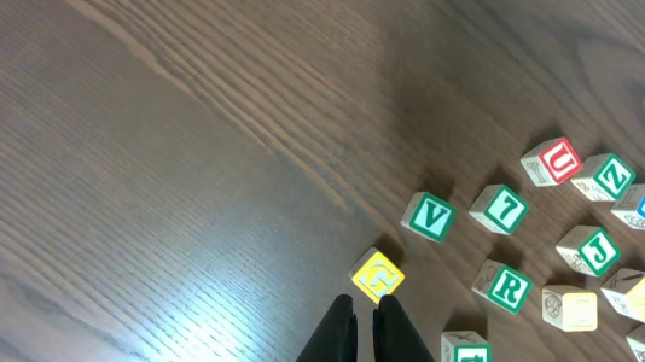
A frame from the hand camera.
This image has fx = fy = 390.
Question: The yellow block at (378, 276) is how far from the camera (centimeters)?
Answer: Roughly 29.6 centimeters.

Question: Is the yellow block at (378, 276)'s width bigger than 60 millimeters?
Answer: no

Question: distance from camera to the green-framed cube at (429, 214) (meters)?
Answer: Estimated at 0.303 meters.

